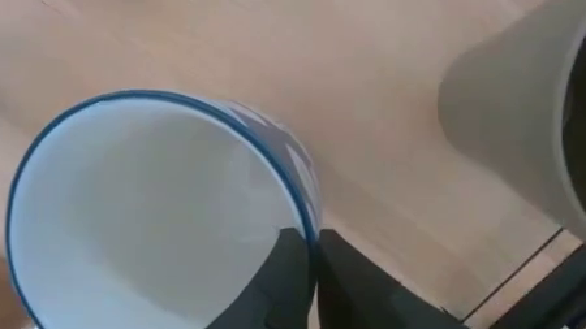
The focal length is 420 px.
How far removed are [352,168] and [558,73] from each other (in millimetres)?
137

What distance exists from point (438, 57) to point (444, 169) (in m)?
0.05

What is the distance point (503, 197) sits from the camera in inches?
8.26

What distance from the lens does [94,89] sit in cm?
37.6

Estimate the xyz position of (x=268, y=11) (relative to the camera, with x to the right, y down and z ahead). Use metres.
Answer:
(-0.012, -0.074, 0.210)

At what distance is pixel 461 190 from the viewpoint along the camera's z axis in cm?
21.2

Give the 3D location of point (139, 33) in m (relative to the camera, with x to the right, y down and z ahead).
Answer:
(-0.079, -0.068, 0.218)

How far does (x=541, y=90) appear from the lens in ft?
0.29

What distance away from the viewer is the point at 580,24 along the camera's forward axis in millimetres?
79

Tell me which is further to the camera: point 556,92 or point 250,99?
point 250,99

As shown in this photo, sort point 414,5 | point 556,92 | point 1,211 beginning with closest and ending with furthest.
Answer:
point 556,92, point 414,5, point 1,211

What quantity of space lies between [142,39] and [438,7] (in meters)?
0.14

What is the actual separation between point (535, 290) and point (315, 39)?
17.0 cm

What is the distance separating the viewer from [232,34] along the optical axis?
213 mm

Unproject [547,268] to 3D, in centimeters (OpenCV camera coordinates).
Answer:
(12.6, 5.2, 21.3)

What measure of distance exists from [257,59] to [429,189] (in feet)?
0.35

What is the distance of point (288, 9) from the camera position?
0.21 m

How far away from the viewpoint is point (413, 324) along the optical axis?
0.209ft

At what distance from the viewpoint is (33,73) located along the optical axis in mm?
380

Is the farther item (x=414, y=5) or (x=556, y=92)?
(x=414, y=5)

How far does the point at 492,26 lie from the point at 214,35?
0.13m

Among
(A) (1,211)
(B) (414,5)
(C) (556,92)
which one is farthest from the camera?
(A) (1,211)

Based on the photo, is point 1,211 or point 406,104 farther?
point 1,211
